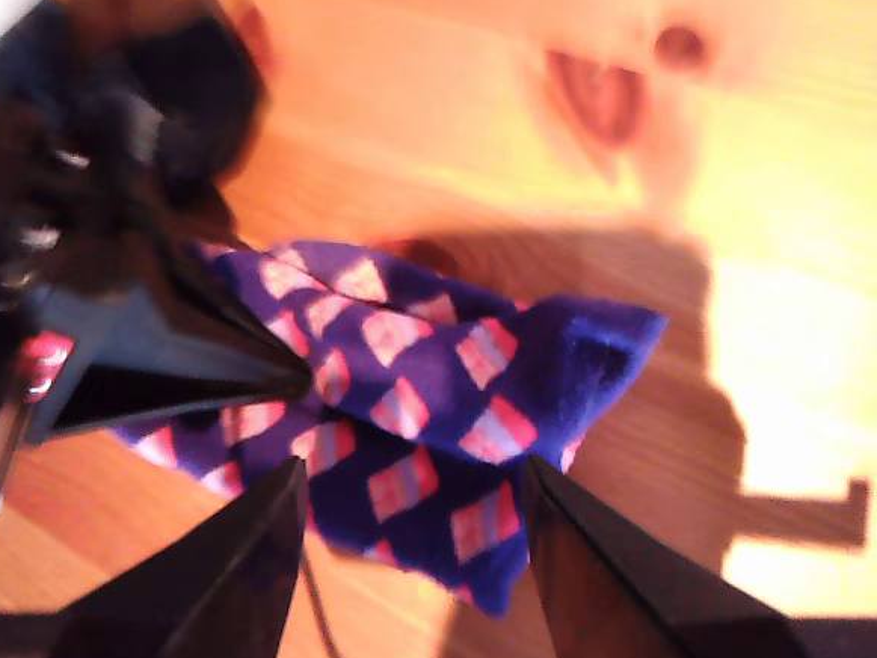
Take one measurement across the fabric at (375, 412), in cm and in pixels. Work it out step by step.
Physical size: about 8.9 cm
Edge pixels: (321, 533), (438, 274)
Size in the image = sqrt((438 - 321)^2 + (533 - 274)^2) = 284 px
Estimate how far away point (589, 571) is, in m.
0.096
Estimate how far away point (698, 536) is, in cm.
19.8
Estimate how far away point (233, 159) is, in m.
0.254
